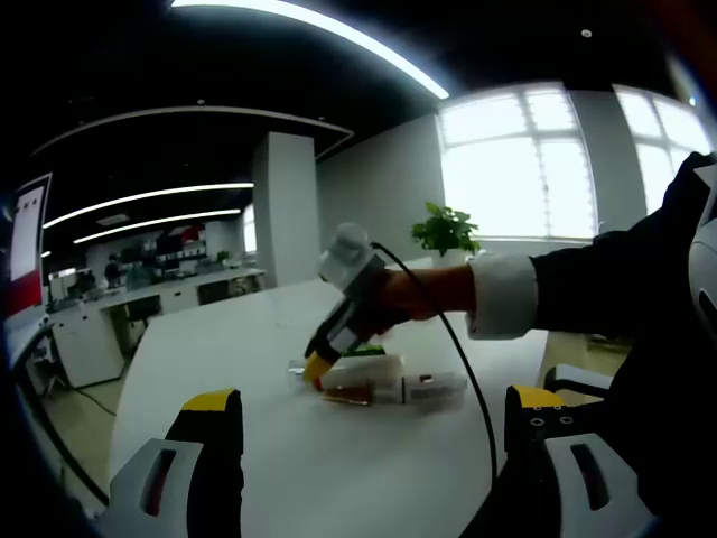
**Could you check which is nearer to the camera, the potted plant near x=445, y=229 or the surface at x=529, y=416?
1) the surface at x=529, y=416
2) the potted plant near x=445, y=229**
1

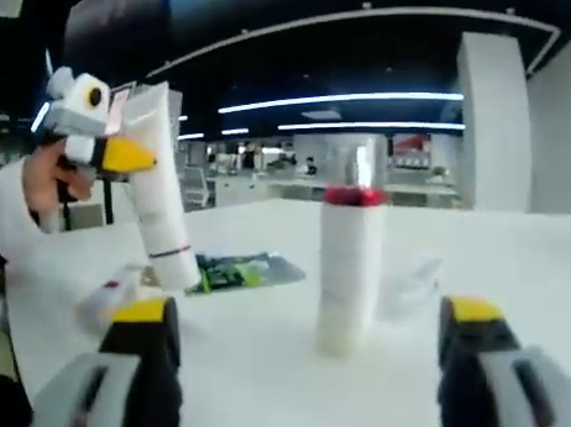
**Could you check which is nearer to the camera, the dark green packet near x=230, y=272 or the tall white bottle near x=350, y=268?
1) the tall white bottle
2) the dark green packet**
1

